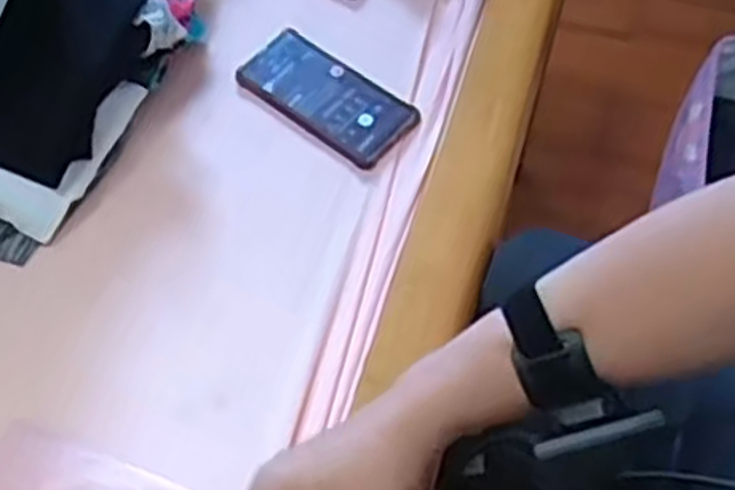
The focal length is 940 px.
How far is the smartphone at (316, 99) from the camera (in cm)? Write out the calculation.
Opposite edges: (260, 49), (396, 143)
Physical size parallel to the image plane ≈ 15.2 cm
Size in the image = sqrt((396 - 260)^2 + (143 - 49)^2) = 165 px
Depth = focal length * physical size / size in the image = 940 * 15.2 / 165 = 86.6 cm
